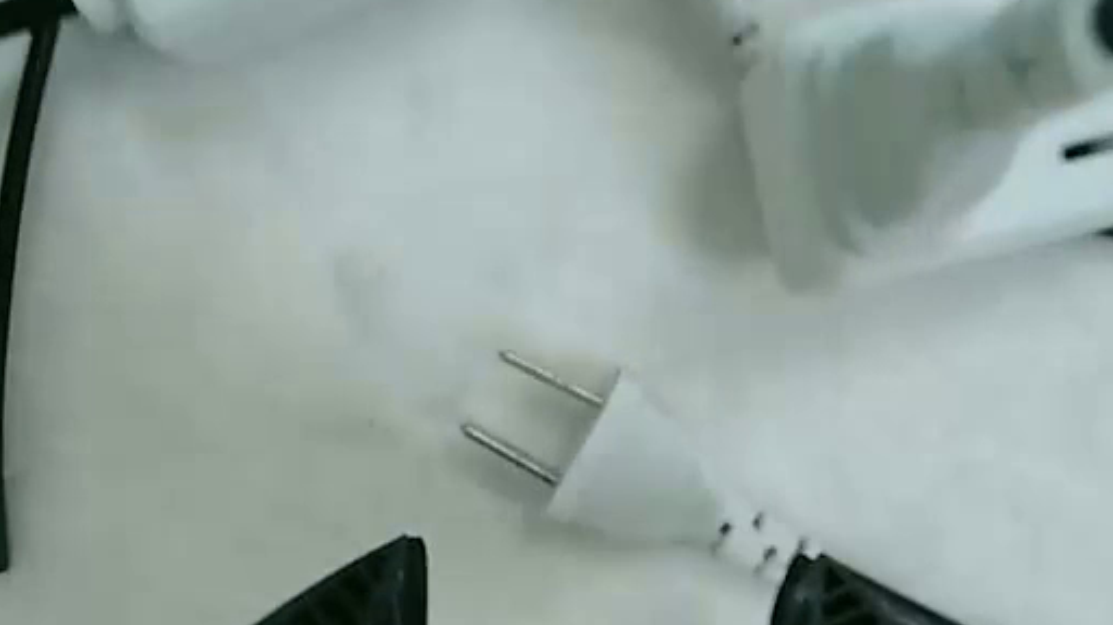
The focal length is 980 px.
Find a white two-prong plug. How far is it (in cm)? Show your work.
Pixel: (634, 485)
Edge pixels: (584, 525), (678, 426)
Size in the image = sqrt((678 - 584)**2 + (525 - 426)**2) = 137 px
True size ~ 2.1 cm
Distance = focal length * true size / size in the image = 980 * 2.1 / 137 = 15.0 cm
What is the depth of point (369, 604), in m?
0.116
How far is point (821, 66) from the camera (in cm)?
11.6
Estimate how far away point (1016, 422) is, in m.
0.142
